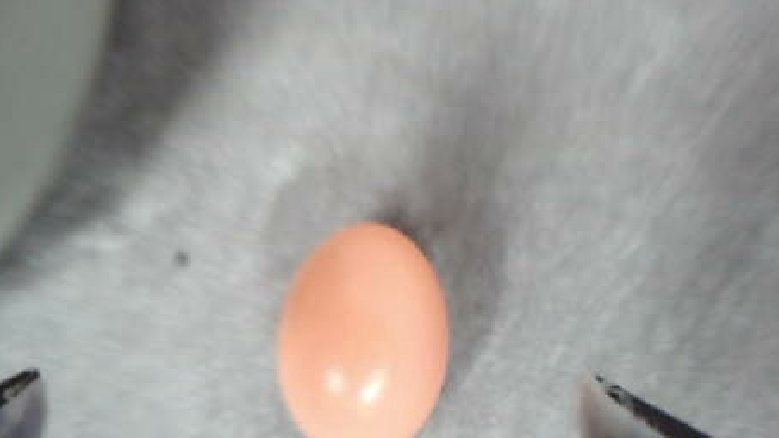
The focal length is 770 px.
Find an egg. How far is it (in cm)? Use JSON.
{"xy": [364, 342], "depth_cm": 18.2}
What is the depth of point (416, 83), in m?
0.227
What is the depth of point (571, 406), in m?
0.208
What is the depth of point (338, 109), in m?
0.230
